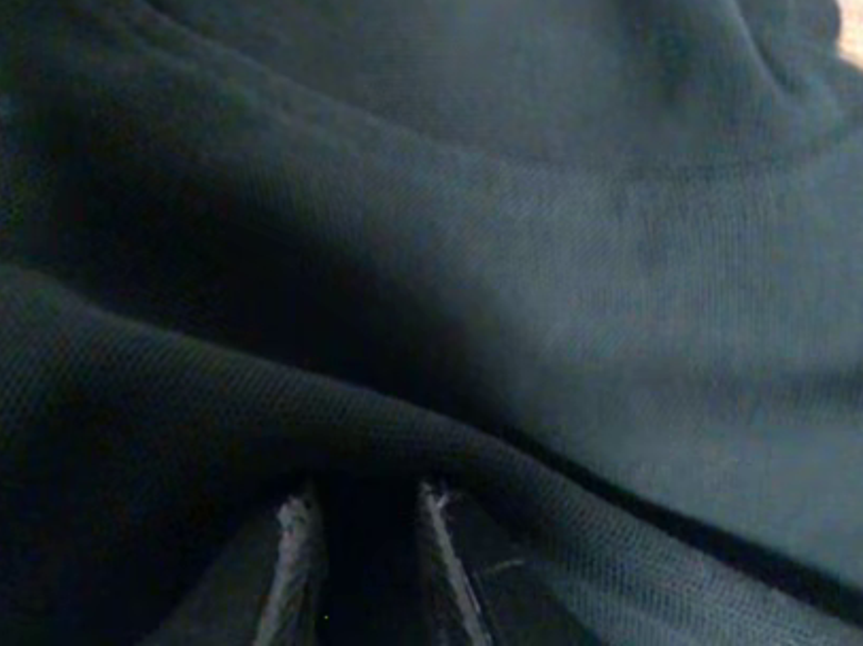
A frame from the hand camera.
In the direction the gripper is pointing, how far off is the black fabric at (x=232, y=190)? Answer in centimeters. 3.7 centimeters.
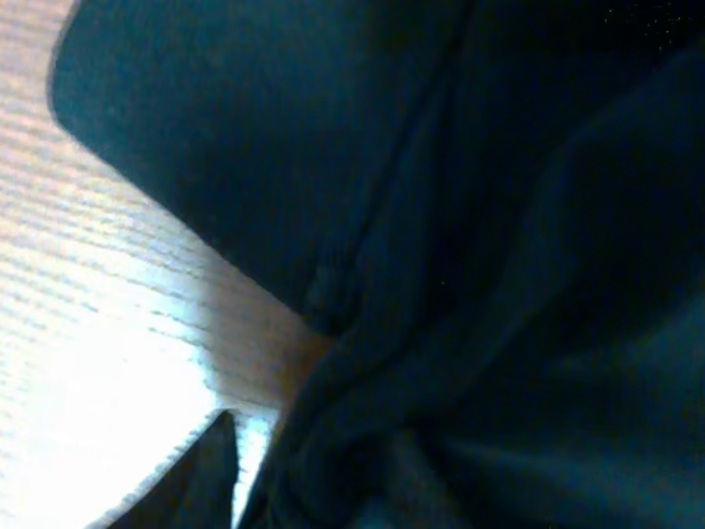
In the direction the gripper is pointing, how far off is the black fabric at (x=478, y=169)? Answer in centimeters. 2.1 centimeters.
